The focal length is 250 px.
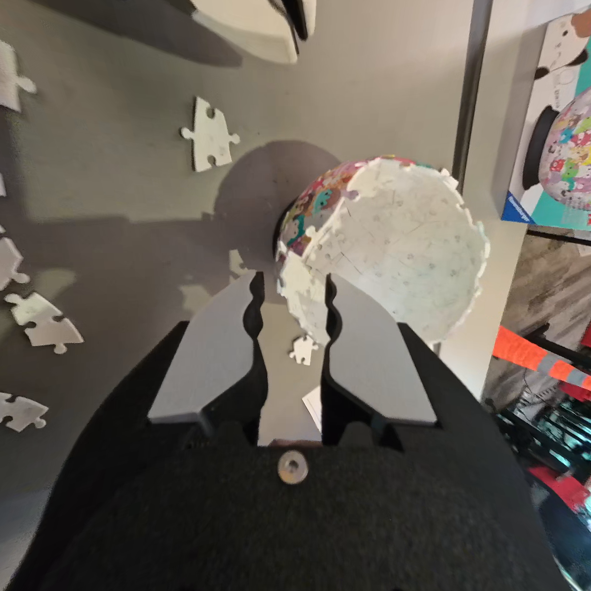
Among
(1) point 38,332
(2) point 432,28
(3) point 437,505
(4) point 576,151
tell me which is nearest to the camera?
(3) point 437,505

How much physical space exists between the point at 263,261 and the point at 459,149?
0.773 feet

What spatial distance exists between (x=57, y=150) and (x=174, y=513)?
0.602 feet

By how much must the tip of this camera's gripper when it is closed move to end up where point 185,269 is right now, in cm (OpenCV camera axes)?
(-8.2, -0.9, 4.3)

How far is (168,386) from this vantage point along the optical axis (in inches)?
2.69

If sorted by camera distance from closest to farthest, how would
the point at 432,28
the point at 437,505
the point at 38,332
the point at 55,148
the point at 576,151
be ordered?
the point at 437,505 < the point at 55,148 < the point at 38,332 < the point at 432,28 < the point at 576,151

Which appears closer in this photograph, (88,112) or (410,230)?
(88,112)

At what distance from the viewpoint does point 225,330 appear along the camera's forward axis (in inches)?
3.43

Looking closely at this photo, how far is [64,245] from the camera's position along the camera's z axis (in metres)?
0.151

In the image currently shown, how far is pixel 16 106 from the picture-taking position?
4.79 inches

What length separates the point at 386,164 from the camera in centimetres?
13.0

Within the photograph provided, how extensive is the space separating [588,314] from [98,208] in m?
4.357

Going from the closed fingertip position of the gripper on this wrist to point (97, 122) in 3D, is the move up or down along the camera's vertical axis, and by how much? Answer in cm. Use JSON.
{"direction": "up", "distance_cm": 8.5}

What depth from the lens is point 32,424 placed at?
180mm

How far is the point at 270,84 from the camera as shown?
165mm

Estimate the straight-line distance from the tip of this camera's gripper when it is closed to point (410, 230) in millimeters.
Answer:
113

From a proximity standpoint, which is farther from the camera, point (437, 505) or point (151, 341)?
point (151, 341)

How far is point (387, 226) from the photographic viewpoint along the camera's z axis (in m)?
0.204

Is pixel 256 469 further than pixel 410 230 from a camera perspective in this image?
No

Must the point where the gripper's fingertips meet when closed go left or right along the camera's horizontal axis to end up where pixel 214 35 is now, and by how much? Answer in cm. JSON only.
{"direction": "left", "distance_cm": 4.7}

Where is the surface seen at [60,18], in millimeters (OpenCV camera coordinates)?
(-112, -133, 119)

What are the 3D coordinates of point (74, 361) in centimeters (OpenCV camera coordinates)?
(-15.7, 4.7, 17.6)

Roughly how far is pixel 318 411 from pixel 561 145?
1.310 feet

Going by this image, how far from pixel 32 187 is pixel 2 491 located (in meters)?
0.227

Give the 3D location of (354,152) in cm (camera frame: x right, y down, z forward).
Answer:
(5.0, -12.0, 20.8)

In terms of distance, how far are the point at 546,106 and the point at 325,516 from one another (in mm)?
413

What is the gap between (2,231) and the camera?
137 millimetres
